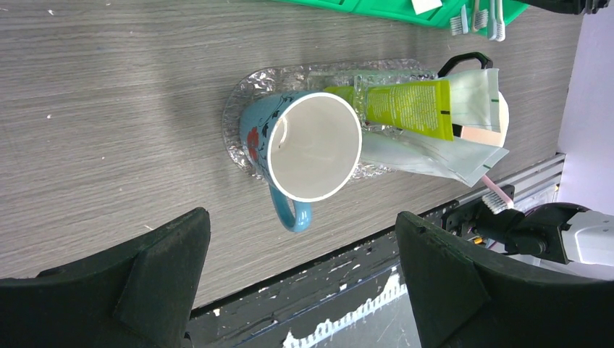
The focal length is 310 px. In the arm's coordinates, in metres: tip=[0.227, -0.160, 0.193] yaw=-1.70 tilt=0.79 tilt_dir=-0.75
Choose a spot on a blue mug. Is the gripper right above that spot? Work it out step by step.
Blue mug: at (299, 128)
Spot straight below the gripper: (208, 154)
Gap right in the image ≈ 0.082 m
Gap up in the image ≈ 0.023 m
Image right, in the arm's axes = (cos(yaw), sin(yaw)) = (cos(-1.70), sin(-1.70)) = (-0.129, -0.992)
Image up, in the arm's axes = (-sin(yaw), cos(yaw)) = (0.992, -0.129)
Move = gap right * image right + gap up * image up = 0.082 * (-0.129, -0.992) + 0.023 * (0.992, -0.129) = (0.012, -0.084) m
Target = tip + move = (0.227, -0.160) + (0.012, -0.084) = (0.239, -0.244) m
Distance to move = sqrt(0.012^2 + (-0.084)^2) = 0.085 m
Lined up (within 0.02 m)? 0.085 >= 0.02, so no
